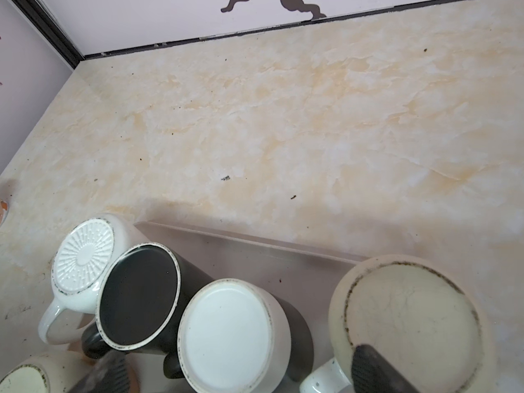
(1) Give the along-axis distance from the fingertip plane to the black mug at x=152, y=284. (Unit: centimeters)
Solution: 11.1 cm in the pointing direction.
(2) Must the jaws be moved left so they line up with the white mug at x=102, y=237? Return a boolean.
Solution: True
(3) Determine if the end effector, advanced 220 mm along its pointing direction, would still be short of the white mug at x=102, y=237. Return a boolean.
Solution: False
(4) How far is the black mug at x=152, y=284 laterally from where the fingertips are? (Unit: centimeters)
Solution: Estimate: 6.7 cm left.
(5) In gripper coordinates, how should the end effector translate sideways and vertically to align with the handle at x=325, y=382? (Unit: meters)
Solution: The gripper should go 0.060 m right and 0.095 m down.
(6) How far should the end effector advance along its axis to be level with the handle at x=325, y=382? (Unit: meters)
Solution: About 0.052 m.
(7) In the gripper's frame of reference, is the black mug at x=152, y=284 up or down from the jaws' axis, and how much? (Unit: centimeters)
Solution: Shift 6.7 cm down.
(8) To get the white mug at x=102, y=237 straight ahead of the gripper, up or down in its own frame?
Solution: Shift down.
